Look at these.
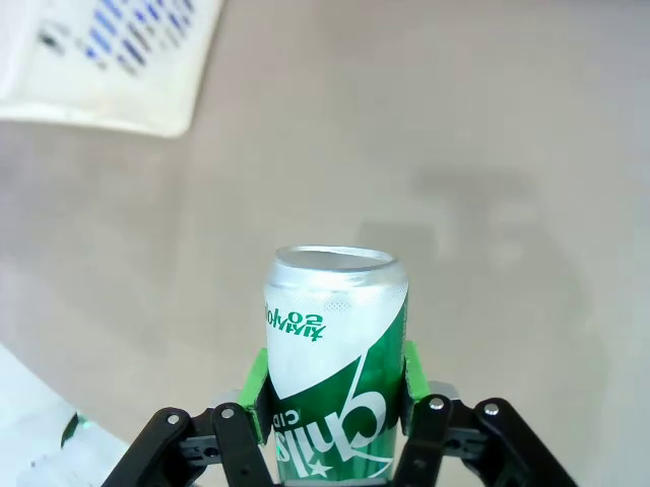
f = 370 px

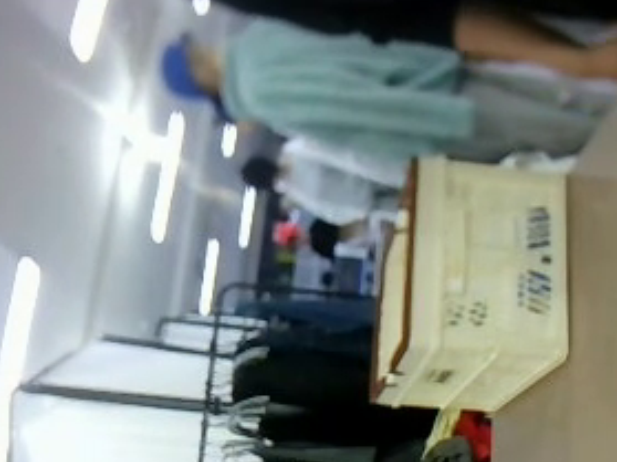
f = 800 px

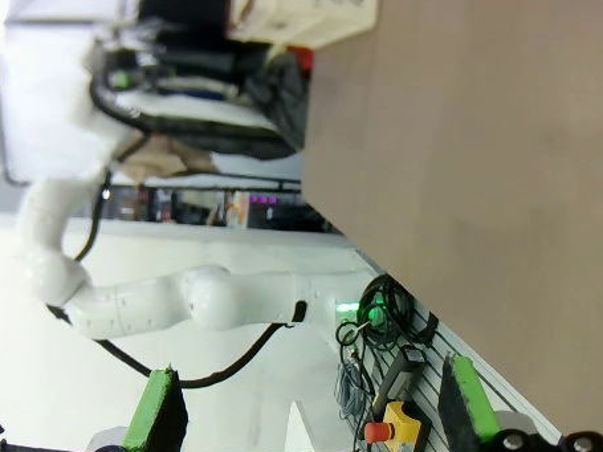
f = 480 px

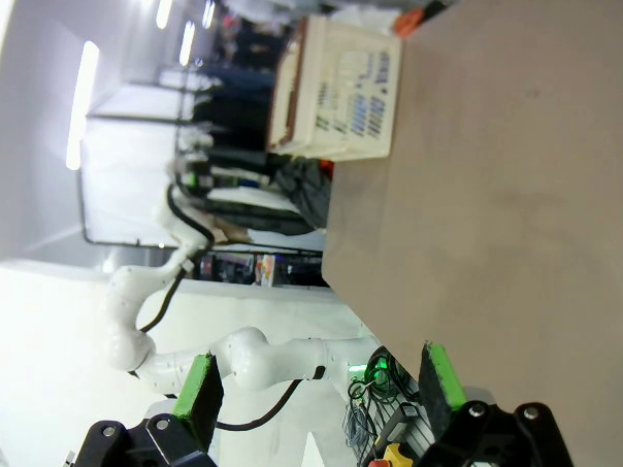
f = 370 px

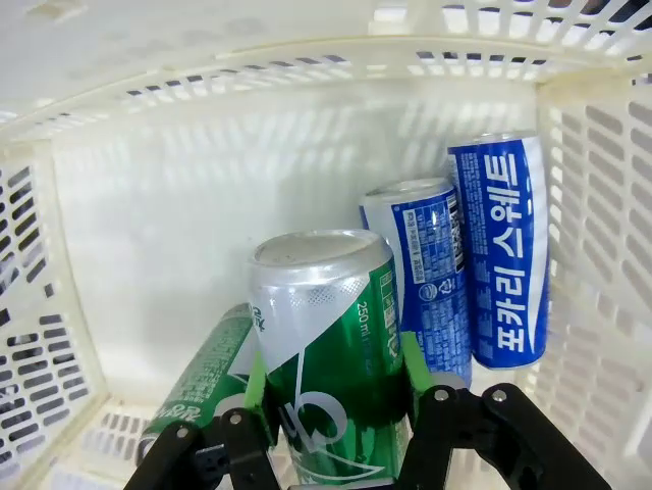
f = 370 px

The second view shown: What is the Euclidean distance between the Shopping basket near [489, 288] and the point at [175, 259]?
120.2 inches
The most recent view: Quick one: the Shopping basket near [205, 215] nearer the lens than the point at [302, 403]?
no
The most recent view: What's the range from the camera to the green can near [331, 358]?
4.2 inches
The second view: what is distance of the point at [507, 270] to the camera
37.7 inches
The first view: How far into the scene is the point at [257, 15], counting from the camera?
10.2 inches
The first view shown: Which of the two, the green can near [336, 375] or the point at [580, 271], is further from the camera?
the point at [580, 271]
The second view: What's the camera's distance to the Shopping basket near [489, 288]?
37.4 inches
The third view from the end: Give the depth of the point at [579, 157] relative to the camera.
12.8 inches
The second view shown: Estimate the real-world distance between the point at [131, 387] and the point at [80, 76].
58.9 inches
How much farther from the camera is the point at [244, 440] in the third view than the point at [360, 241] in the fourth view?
46.3 inches
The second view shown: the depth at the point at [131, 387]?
96.3 inches
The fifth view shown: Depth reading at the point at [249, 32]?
3.9 inches
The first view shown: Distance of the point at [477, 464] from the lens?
3.8 inches
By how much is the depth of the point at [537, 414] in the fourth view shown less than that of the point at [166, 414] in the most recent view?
2.5 inches
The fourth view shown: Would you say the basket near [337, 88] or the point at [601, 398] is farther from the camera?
the basket near [337, 88]
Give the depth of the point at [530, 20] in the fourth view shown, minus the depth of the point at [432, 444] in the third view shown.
-15.3 inches
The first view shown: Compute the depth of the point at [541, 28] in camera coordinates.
8.1 inches
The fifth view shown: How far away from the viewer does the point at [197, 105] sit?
8.3 inches
